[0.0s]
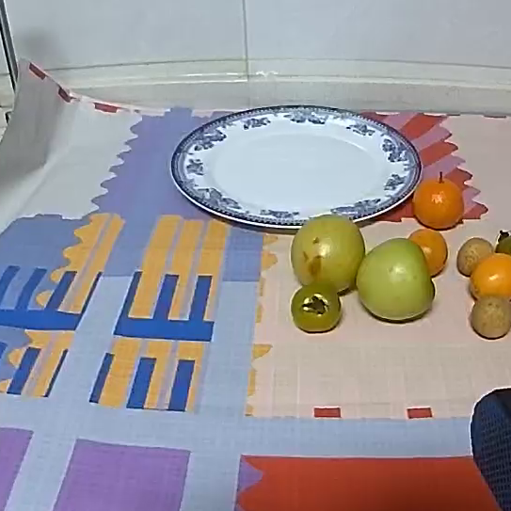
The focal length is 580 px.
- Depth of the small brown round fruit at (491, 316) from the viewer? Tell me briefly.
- I'd say 321 mm.
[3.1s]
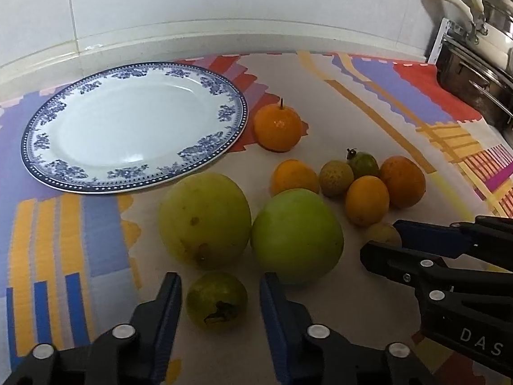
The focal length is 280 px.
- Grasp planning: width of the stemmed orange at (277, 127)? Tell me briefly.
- roughly 41 mm
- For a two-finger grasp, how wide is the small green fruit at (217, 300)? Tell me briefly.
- Somewhere near 29 mm.
